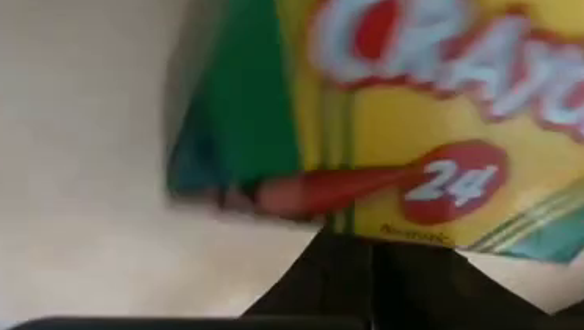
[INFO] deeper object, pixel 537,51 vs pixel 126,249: pixel 126,249
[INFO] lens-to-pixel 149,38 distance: 7.8 centimetres
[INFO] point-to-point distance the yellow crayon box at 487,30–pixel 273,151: 3.7 centimetres
